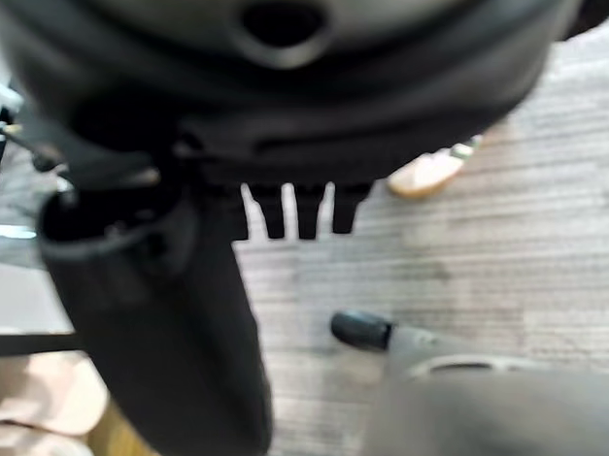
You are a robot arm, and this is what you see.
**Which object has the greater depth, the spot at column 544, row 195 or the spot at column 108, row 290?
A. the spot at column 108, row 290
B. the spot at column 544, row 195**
B. the spot at column 544, row 195

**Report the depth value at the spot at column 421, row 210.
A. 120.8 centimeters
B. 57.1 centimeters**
B. 57.1 centimeters

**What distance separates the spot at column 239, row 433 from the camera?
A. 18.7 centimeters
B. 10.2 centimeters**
B. 10.2 centimeters

